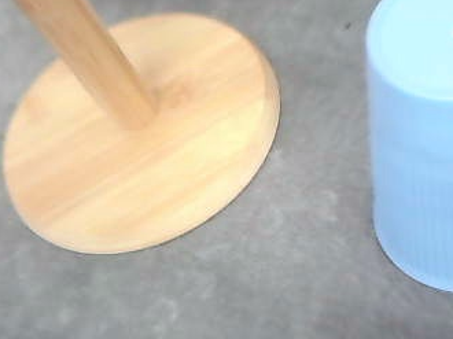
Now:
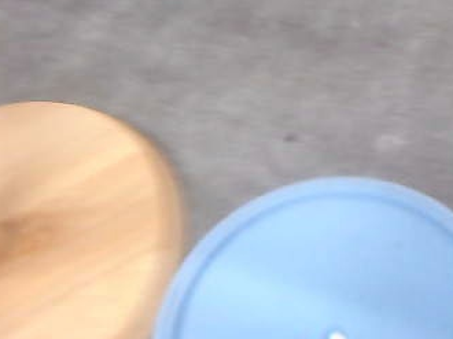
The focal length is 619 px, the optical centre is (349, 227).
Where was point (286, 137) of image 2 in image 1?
[344, 26]
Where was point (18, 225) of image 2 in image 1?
[163, 92]
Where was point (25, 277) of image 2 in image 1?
[173, 121]
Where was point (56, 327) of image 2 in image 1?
[200, 148]
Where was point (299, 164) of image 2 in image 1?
[355, 41]
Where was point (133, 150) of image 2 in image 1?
[236, 39]
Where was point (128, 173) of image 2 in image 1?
[235, 53]
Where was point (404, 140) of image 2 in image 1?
hidden
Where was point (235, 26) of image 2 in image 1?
out of view
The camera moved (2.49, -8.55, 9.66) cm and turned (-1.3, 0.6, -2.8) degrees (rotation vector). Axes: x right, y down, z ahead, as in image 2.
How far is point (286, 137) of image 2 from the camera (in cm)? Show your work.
In image 1: (344, 26)
Lens distortion: small
With the camera's turn undone = (344, 26) rotated by (1.3, -0.6, 2.8) degrees = (348, 10)
Shift in y = 10 - 137 = -127 px
Pixels from centre = 10 - 227 = -217 px
Depth = (focal length * move down - pixels from centre * move ahead) / shift = (619 * (-8.55) - (-217) * 9.66) / (-127) = (-5292.45 - (-2096.22)) / (-127) = -3196.23 / (-127) = 25.2 cm
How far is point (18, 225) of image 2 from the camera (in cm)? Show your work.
In image 1: (163, 92)
Lens distortion: small
With the camera's turn undone = (163, 92) rotated by (1.3, -0.6, 2.8) degrees = (162, 68)
Shift in y = 68 - 225 = -157 px
Pixels from centre = 68 - 227 = -159 px
Depth = (focal length * move down - pixels from centre * move ahead) / shift = (619 * (-8.55) - (-159) * 9.66) / (-157) = (-5292.45 - (-1535.94)) / (-157) = -3756.51 / (-157) = 23.9 cm
